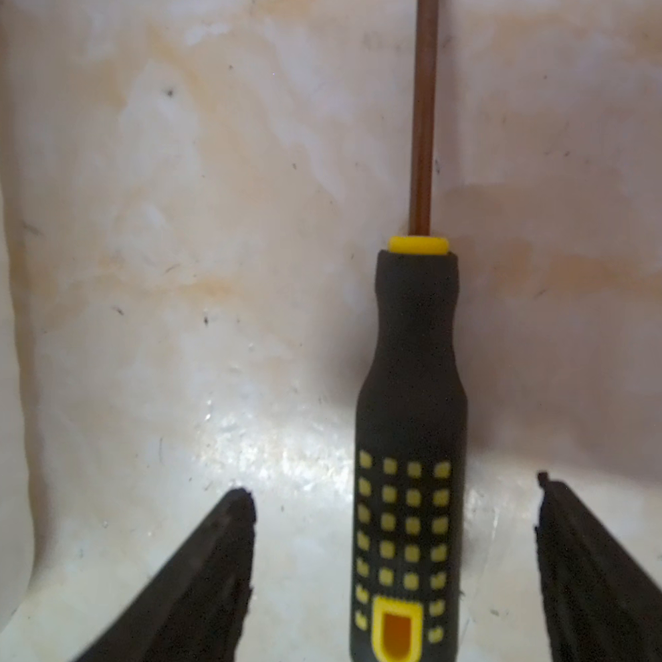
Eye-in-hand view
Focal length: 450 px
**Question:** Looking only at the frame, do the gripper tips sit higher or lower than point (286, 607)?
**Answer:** Higher

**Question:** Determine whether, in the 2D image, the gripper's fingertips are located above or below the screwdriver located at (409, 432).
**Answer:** Below

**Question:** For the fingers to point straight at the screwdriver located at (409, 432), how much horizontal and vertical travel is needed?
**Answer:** Right 0.2 inches, up 0.7 inches

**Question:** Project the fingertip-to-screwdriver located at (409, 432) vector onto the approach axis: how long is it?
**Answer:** 0.3 inches

